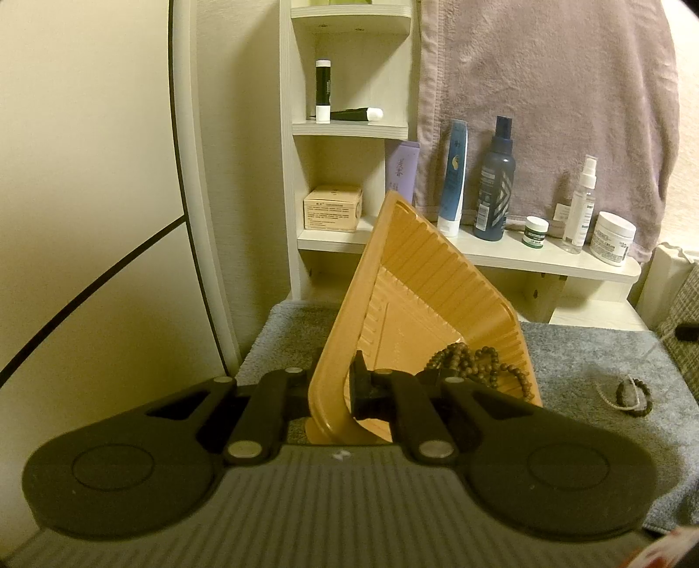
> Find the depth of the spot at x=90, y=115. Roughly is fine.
9 inches
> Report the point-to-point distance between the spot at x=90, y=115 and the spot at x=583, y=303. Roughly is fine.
28 inches
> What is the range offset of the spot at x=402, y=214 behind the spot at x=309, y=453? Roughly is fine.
10 inches
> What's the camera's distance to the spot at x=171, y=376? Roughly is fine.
17 inches
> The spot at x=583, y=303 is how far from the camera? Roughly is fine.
17 inches
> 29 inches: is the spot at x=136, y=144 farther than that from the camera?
nope
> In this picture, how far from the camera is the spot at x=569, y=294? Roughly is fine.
18 inches
